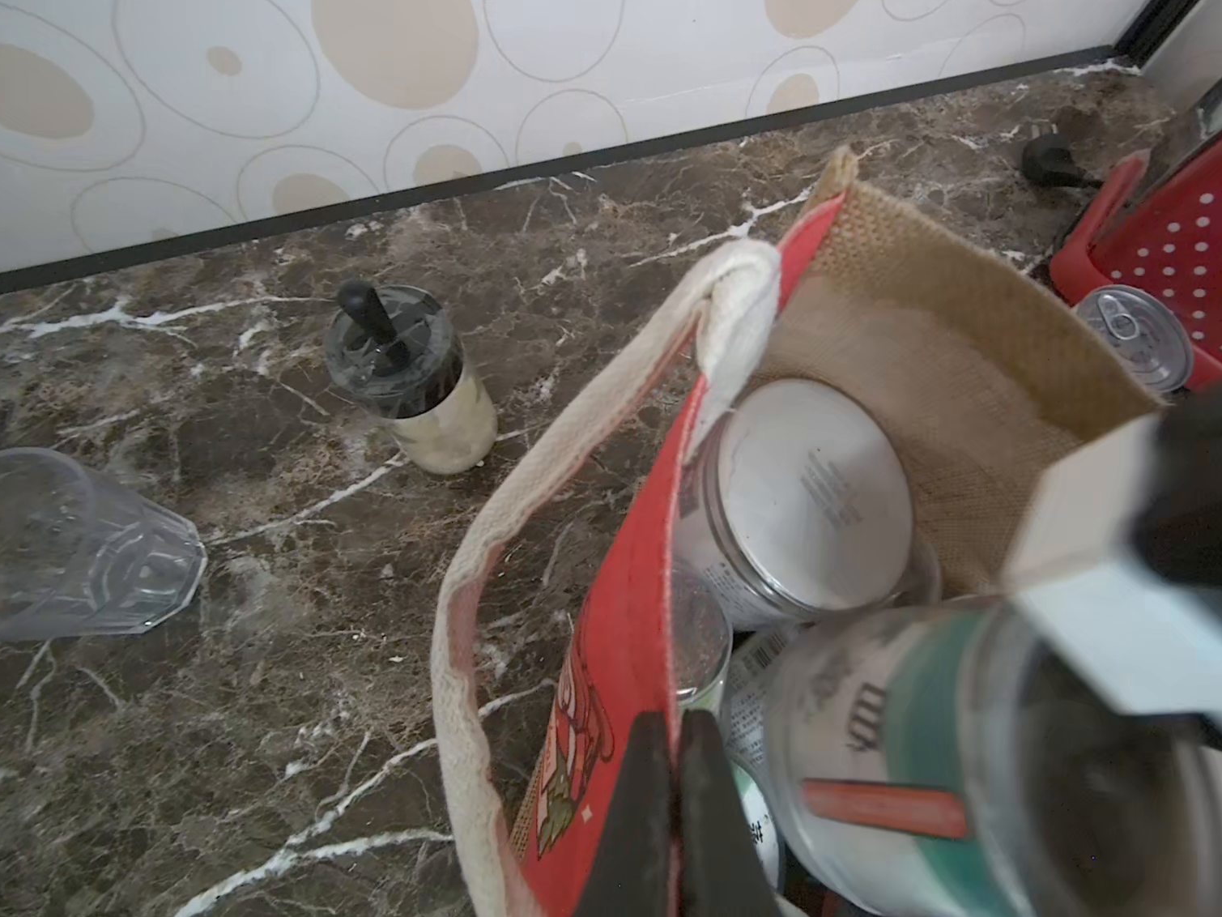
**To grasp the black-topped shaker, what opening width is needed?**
roughly 2.3 inches

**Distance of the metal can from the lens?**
roughly 14.0 inches

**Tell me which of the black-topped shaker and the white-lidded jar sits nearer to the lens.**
the white-lidded jar

